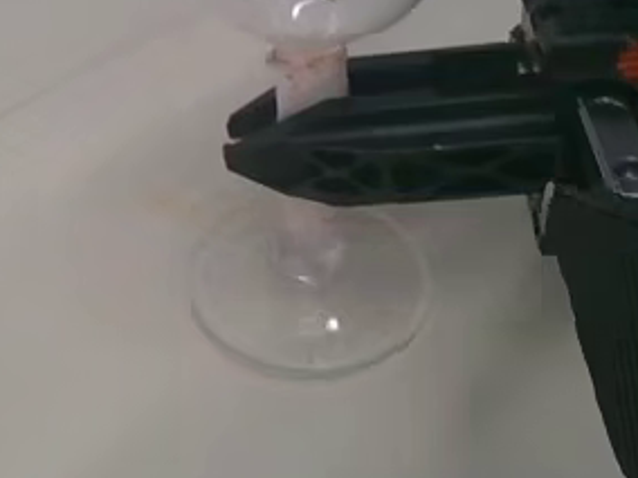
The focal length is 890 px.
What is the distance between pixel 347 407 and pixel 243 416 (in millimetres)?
26

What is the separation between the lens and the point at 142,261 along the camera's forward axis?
25.8cm

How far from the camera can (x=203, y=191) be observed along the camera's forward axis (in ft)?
0.913

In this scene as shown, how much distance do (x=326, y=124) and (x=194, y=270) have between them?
83mm

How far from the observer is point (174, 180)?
0.282 meters

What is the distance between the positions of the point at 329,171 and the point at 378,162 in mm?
11

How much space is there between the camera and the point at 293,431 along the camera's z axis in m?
0.222

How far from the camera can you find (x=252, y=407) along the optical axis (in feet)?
0.743

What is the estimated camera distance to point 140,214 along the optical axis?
0.891 ft

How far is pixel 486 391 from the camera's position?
0.231m

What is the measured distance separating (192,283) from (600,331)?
168 millimetres

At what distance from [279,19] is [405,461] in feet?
0.366

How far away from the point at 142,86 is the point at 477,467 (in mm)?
179

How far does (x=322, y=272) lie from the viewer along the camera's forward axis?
0.843ft

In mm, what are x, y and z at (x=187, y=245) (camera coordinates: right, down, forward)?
(-39, 2, 262)

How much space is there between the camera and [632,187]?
6.12 inches

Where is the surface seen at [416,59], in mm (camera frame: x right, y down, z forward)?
(22, -41, 200)

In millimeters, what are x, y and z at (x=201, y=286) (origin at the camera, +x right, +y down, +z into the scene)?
(-34, 13, 252)
